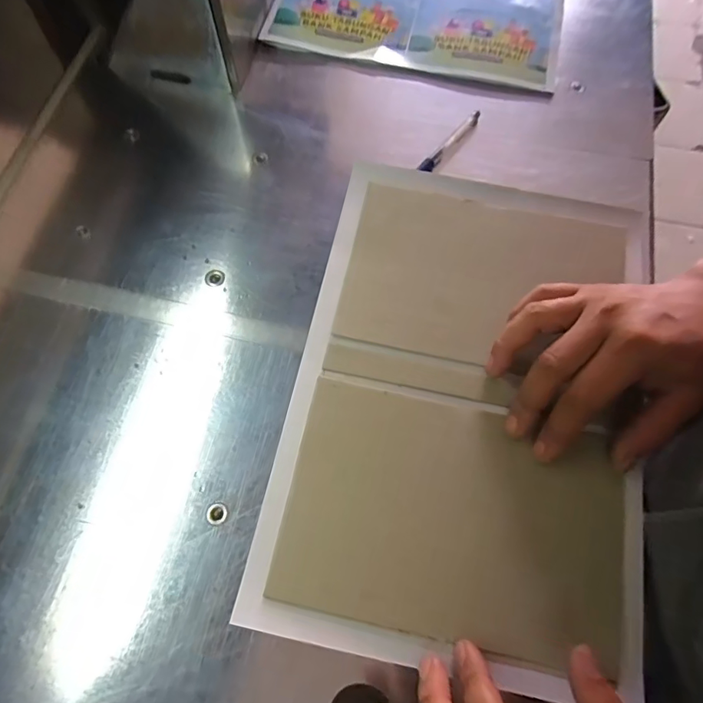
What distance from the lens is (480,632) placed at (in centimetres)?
29.6

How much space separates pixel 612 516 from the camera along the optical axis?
31.4 centimetres

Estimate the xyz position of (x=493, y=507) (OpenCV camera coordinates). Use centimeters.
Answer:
(9.0, 10.0, 32.1)

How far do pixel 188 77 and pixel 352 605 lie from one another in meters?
0.519

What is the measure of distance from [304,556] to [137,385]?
199 mm

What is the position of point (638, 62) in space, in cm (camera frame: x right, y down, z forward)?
(30.1, -30.3, 52.8)

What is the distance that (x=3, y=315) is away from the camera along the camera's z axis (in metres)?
0.421

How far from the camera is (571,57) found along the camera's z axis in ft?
1.775

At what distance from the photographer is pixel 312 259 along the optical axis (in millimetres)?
452

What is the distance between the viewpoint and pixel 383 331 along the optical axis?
0.371 m

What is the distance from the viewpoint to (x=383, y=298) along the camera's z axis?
382 mm

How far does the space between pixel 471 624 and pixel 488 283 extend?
234 millimetres

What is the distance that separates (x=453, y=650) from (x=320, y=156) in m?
0.430

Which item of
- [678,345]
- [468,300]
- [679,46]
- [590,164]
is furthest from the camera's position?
[679,46]

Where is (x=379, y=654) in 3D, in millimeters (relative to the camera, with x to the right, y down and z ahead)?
(16, 177, 293)

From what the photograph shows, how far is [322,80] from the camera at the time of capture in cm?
53.3

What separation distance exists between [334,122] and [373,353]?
0.282m

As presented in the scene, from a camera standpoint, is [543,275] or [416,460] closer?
[416,460]

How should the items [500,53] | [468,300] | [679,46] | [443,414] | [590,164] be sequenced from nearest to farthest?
[443,414]
[468,300]
[590,164]
[500,53]
[679,46]

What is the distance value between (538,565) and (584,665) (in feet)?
0.178

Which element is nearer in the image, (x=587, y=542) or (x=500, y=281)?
(x=587, y=542)

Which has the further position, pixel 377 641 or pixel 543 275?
pixel 543 275

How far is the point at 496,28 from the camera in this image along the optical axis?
54.6 centimetres
